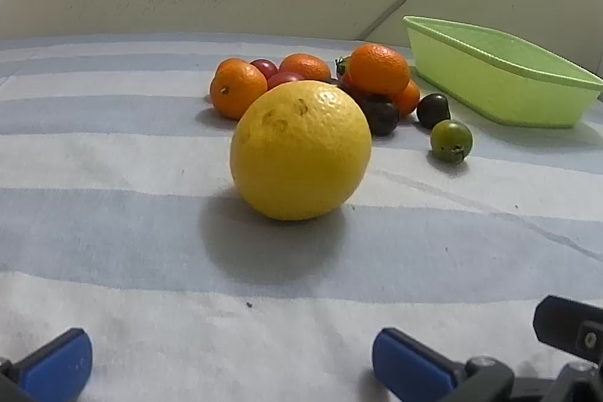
Starting from the middle of the photo, should the arm slide right or left to touch the green fruit at (453, 140)? Answer: right
If something is placed just right of the green fruit at (453, 140) in the picture, is it on the side of the green fruit at (453, 140) that faces the big yellow fruit at (302, 140)? Answer: no
Should I tell someone to clear more table space for the big yellow fruit at (302, 140) than for the green fruit at (453, 140)? Answer: yes
Would recording the width of the big yellow fruit at (302, 140) in place of the width of the green fruit at (453, 140) overestimate or underestimate the true width of the green fruit at (453, 140)? Answer: overestimate
